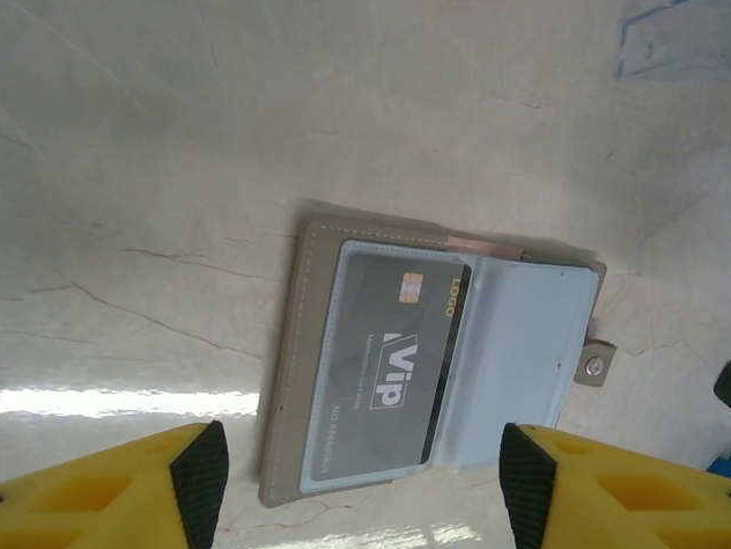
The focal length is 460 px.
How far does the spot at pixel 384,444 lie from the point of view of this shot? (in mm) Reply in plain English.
From the lens, the spot at pixel 384,444 is about 177 millimetres away.
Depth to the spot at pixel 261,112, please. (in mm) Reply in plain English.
From the lens, the spot at pixel 261,112 is about 133 millimetres away.
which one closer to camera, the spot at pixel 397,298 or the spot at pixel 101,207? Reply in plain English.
Of the spot at pixel 397,298 and the spot at pixel 101,207, the camera is closer to the spot at pixel 101,207.
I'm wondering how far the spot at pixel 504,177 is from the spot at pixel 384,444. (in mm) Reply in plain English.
The segment joining the spot at pixel 384,444 and the spot at pixel 504,177 has a length of 116 millimetres.
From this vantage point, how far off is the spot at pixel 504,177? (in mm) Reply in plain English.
Relative to the camera, the spot at pixel 504,177 sits at a depth of 185 millimetres.
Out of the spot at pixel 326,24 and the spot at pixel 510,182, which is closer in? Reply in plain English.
In the depth comparison of the spot at pixel 326,24 and the spot at pixel 510,182, the closer one is the spot at pixel 326,24.
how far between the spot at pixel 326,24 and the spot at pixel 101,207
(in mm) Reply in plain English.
The segment joining the spot at pixel 326,24 and the spot at pixel 101,207 has a length of 84 millimetres.
